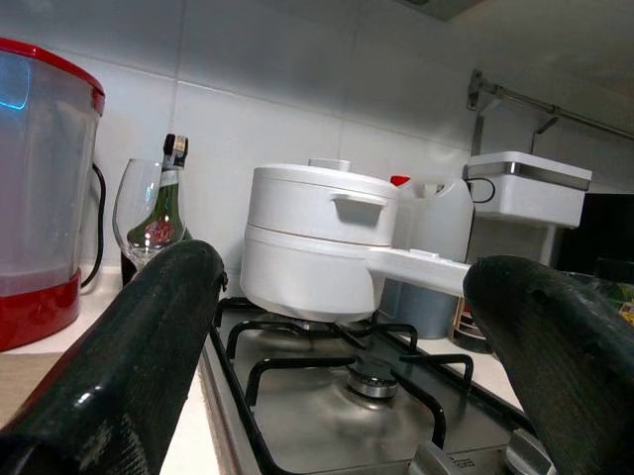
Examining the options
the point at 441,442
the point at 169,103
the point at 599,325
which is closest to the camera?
the point at 599,325

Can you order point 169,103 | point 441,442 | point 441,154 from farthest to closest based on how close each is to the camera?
1. point 441,154
2. point 169,103
3. point 441,442

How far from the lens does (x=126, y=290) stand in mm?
70

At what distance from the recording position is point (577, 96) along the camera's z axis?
2.890ft

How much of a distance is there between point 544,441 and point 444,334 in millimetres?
563

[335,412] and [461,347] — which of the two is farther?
[461,347]

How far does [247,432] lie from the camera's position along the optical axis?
267mm

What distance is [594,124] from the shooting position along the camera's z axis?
2.948 ft

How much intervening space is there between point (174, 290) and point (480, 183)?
0.752m

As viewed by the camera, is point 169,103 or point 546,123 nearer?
point 169,103

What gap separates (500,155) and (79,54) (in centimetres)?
67.7

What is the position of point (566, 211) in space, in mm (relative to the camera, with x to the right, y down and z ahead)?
(470, -47, 737)

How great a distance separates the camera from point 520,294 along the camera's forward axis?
0.259ft

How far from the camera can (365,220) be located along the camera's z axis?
443mm

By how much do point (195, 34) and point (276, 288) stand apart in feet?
1.303

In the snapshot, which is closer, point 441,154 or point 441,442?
point 441,442

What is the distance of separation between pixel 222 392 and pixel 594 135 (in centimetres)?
100.2

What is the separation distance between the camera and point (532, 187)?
2.303 ft

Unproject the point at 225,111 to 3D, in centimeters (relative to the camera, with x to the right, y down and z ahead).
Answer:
(-13.6, -19.1, 60.5)

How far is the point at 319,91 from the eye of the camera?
66.4cm

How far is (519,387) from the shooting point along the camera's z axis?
8.2 cm

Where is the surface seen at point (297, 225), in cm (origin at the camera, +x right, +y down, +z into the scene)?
(-1.9, -1.2, 44.2)

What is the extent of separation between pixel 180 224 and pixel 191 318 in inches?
17.93
